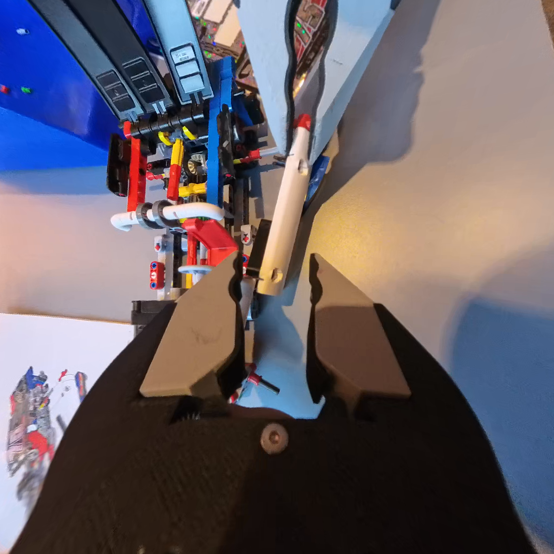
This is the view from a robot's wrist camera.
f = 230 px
**Question:** what is distance of the spot at pixel (519, 210) to the camera
Give it in cm.
**Answer:** 14.1

**Question:** How far off is the spot at pixel (338, 70) from whoever took this picture? Give it in cm.
**Answer:** 10.4

**Question:** distance the spot at pixel (338, 70) and the spot at pixel (519, 210)
Give it in cm.
**Answer:** 13.6

**Question:** What is the Euclidean distance between the spot at pixel (452, 241) and the spot at pixel (320, 83)? Give it in cm.
**Answer:** 12.2

**Question:** checking depth order, the spot at pixel (320, 83) or the spot at pixel (212, 110) nearer the camera?
**Answer:** spot at pixel (320, 83)

**Question:** Between the spot at pixel (452, 241) and the spot at pixel (322, 285), which is at greater depth?
**Answer:** spot at pixel (452, 241)

